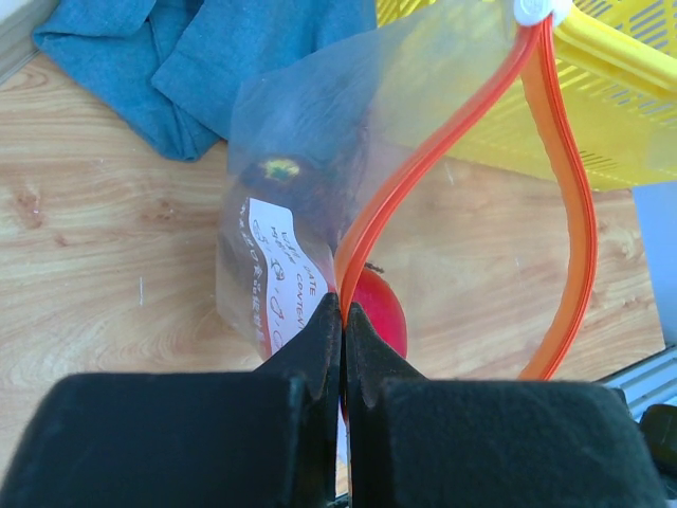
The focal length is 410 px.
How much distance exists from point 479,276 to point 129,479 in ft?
1.588

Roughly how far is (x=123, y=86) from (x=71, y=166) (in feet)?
0.237

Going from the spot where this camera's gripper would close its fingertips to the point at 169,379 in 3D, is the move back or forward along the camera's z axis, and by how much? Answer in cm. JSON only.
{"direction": "back", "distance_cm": 11.5}

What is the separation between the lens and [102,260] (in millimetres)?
311

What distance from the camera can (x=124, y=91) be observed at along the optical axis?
0.306m

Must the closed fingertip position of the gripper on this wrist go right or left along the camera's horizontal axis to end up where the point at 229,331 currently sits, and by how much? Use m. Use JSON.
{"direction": "left", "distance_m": 0.097}

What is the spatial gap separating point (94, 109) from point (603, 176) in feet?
1.770

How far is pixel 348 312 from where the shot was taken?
0.419ft

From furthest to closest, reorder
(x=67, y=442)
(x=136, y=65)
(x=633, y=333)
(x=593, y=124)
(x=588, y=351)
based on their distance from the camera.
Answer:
(x=633, y=333)
(x=588, y=351)
(x=593, y=124)
(x=136, y=65)
(x=67, y=442)

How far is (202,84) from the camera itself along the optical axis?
320 millimetres

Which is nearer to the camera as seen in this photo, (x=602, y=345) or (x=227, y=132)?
(x=227, y=132)

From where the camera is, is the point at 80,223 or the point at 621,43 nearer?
the point at 621,43

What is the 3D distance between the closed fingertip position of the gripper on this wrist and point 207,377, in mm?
115

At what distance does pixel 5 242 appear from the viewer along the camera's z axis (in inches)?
11.26

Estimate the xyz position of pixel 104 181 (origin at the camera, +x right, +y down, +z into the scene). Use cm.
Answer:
(-18.7, -5.9, 31.8)

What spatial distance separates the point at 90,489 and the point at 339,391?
73mm

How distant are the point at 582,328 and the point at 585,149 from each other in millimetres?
263

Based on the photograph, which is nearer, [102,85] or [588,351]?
[102,85]

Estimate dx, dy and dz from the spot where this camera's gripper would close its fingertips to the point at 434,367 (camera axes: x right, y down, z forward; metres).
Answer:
(0.095, 0.098, 0.287)

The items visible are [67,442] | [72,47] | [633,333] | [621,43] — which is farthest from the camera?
[633,333]

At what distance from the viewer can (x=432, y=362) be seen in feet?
1.430

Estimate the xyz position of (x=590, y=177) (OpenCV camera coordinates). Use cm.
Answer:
(30.4, -10.0, 50.6)

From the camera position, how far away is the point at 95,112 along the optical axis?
1.051 feet

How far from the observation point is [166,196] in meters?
0.337

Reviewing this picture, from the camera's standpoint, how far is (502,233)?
0.507 m

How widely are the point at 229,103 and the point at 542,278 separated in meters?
0.428

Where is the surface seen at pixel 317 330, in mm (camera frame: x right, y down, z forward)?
(-7, 19, 109)
